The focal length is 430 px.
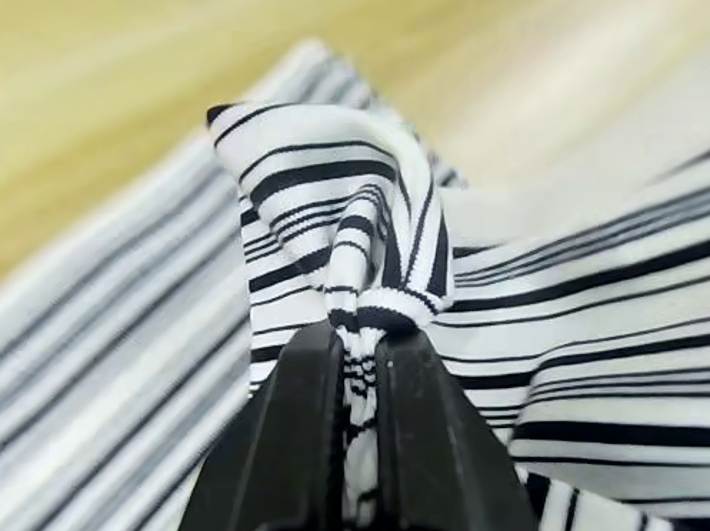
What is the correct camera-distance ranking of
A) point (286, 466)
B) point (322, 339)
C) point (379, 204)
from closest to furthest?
point (286, 466) < point (322, 339) < point (379, 204)

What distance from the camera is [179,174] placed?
142mm

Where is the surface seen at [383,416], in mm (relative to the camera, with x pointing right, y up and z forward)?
(4, -22, 62)

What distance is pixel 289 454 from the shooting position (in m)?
0.057

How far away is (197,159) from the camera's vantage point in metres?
0.145

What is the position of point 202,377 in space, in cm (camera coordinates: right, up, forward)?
(-4.2, -3.1, 11.9)

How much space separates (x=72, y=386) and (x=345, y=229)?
84 mm

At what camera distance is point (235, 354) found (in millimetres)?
122

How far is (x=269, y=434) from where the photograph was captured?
0.059m

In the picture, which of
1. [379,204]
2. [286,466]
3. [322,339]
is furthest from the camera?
[379,204]

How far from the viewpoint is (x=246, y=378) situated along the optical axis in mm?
119

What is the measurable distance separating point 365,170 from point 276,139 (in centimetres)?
2.6

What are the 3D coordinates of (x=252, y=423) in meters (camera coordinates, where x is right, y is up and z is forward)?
(-0.015, -0.023, 0.062)

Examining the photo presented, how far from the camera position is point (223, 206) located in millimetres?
138

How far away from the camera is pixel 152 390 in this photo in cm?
11.7

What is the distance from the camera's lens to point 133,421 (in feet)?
0.374

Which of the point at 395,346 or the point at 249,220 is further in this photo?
the point at 249,220

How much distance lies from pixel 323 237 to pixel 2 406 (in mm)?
93

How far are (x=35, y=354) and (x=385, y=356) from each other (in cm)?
10.1

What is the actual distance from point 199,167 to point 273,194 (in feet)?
0.133

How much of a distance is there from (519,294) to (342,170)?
57mm

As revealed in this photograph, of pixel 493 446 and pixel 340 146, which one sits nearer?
pixel 493 446

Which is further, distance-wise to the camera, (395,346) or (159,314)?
(159,314)
